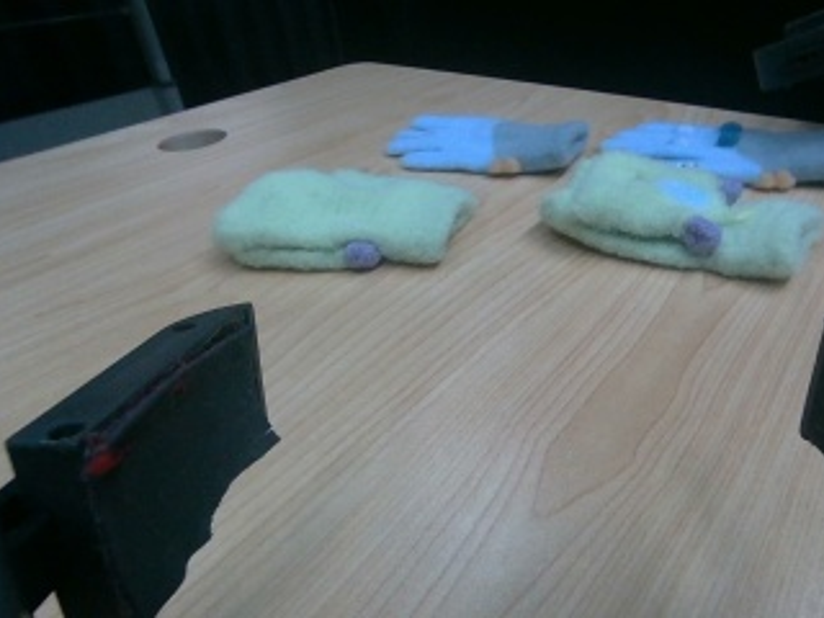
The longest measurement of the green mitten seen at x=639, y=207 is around 0.109 meters.
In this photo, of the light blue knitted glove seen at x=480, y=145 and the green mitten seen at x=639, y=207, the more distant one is the light blue knitted glove.
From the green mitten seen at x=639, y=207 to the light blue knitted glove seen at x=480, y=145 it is 0.142 meters.
